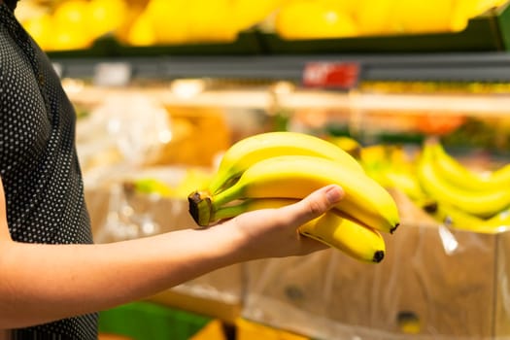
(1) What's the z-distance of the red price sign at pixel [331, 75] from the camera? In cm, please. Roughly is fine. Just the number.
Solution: 156
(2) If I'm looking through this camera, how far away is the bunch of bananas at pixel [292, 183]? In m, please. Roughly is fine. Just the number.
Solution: 0.94
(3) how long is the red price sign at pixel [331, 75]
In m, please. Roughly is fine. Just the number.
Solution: 0.09
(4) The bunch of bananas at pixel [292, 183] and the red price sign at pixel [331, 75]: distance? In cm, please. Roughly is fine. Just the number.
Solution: 65
